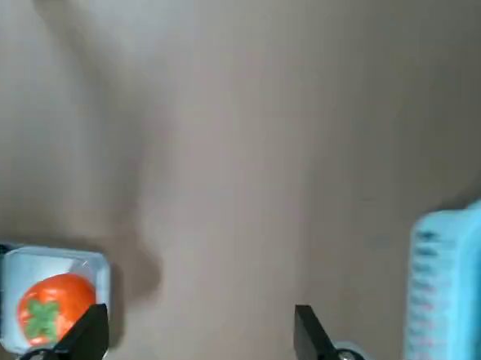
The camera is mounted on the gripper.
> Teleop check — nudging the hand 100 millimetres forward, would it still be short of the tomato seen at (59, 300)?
yep
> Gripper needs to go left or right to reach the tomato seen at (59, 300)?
left
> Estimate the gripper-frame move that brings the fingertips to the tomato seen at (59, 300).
168 millimetres left / 78 millimetres down / 178 millimetres forward
